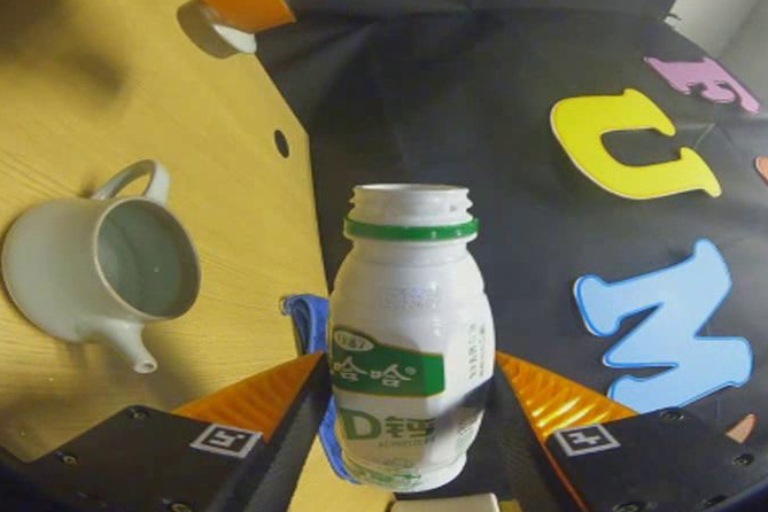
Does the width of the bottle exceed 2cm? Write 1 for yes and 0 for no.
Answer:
1
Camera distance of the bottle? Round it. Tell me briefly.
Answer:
From the lens, the bottle is about 11cm away.
